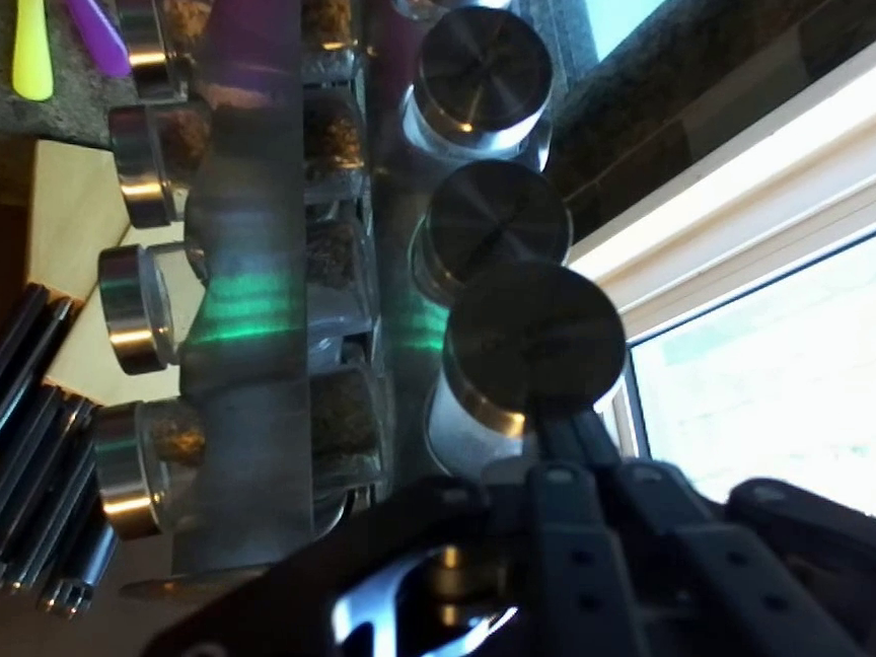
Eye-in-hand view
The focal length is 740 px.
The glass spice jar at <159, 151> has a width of 0.030 m.
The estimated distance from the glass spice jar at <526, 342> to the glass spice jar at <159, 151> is 0.167 m.
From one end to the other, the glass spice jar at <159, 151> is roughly 0.043 m.
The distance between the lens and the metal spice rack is 0.263 m.
